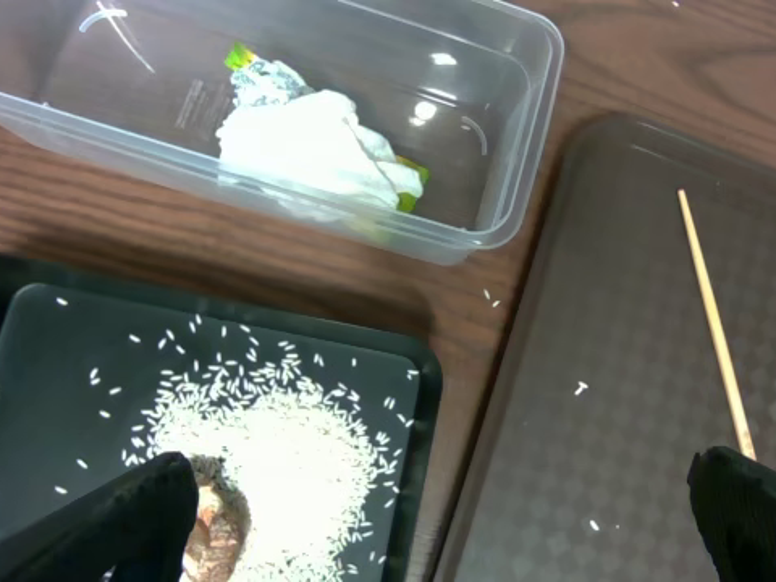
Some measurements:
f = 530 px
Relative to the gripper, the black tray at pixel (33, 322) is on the left.
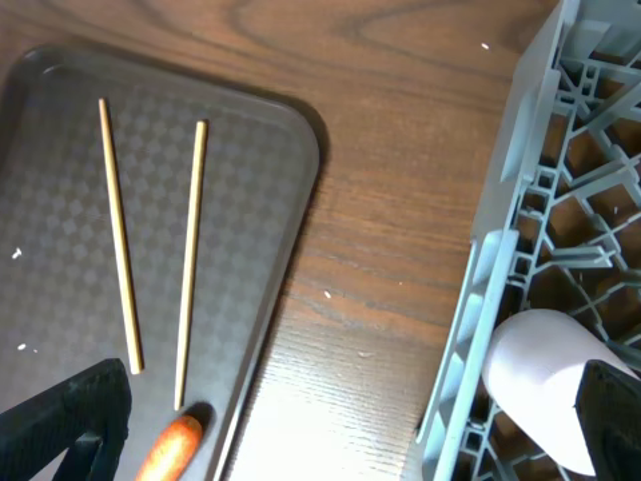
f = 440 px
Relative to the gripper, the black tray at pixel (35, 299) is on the left.
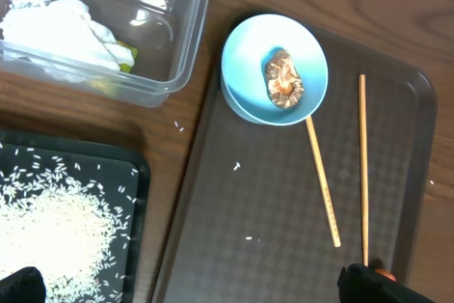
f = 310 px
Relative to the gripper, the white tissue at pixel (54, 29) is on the left.
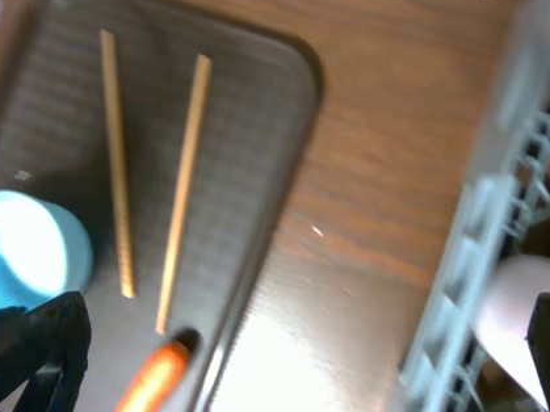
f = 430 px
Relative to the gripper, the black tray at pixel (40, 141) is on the left.
